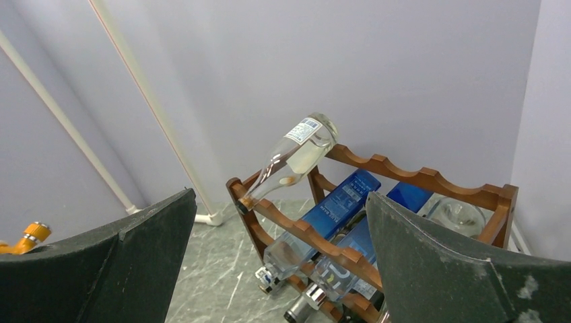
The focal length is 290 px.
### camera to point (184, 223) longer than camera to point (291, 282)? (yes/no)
No

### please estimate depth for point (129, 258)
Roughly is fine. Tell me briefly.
It's roughly 9 cm from the lens.

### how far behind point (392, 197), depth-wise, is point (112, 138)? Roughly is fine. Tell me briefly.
It's 46 cm deeper.

